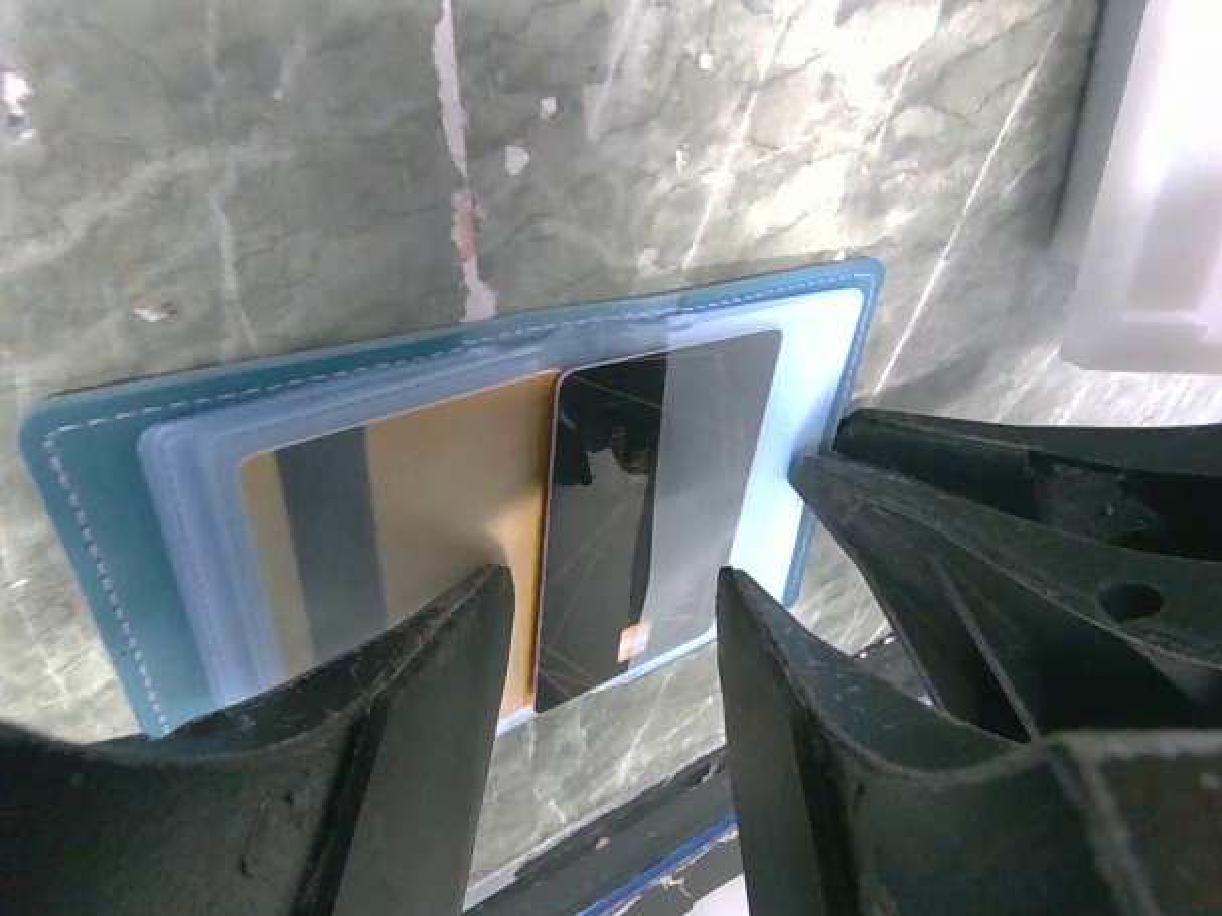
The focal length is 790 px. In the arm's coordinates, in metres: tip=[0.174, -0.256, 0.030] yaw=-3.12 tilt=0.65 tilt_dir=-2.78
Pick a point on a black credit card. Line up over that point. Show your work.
Black credit card: at (645, 504)
Where the gripper would land: (592, 530)
Error right in the picture ≈ 0.013 m
Error up in the picture ≈ 0.001 m
Picture right, in the arm's axes = (cos(yaw), sin(yaw)) = (cos(-3.12), sin(-3.12)) = (-1.000, -0.022)
Picture up, in the arm's axes = (-sin(yaw), cos(yaw)) = (0.022, -1.000)
Move = error right * picture right + error up * picture up = 0.013 * (-1.000, -0.022) + 0.001 * (0.022, -1.000) = (-0.013, -0.001) m
New position = tip + move = (0.174, -0.256) + (-0.013, -0.001) = (0.161, -0.257) m
Distance to move = sqrt((-0.013)^2 + (-0.001)^2) = 0.013 m
Lined up before moving (within 0.02 m)? 0.013 < 0.02, so yes
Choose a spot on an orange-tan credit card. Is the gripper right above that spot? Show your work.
Orange-tan credit card: at (403, 534)
Where the gripper would land: (592, 530)
Error right in the picture ≈ -0.037 m
Error up in the picture ≈ 0.019 m
Picture right, in the arm's axes = (cos(yaw), sin(yaw)) = (cos(-3.12), sin(-3.12)) = (-1.000, -0.022)
Picture up, in the arm's axes = (-sin(yaw), cos(yaw)) = (0.022, -1.000)
Move = error right * picture right + error up * picture up = -0.037 * (-1.000, -0.022) + 0.019 * (0.022, -1.000) = (0.037, -0.018) m
New position = tip + move = (0.174, -0.256) + (0.037, -0.018) = (0.211, -0.274) m
Distance to move = sqrt(0.037^2 + (-0.018)^2) = 0.041 m
Lined up (within 0.02 m)? 0.041 >= 0.02, so no
